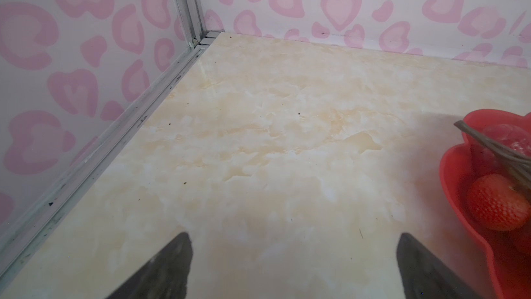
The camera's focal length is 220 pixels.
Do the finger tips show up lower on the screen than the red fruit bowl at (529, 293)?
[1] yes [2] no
2
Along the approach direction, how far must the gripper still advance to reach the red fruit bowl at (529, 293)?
2.8 centimetres
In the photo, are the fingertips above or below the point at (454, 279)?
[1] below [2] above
2
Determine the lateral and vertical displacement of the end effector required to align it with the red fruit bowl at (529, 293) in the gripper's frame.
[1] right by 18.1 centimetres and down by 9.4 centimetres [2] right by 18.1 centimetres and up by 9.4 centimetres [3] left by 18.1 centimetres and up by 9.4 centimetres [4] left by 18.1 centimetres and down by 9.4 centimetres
1
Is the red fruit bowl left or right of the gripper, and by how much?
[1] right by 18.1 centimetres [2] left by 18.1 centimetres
1
